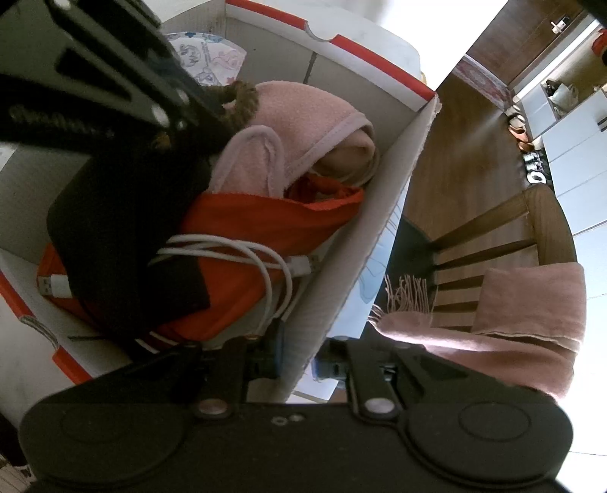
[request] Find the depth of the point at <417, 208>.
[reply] Roughly 1.207 m
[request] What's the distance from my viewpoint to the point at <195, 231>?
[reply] Roughly 0.148 m
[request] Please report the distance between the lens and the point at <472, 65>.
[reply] Roughly 1.730 m
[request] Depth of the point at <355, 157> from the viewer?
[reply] Roughly 0.188 m
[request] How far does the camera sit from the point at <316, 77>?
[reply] Roughly 0.238 m
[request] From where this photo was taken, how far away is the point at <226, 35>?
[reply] Roughly 0.216 m
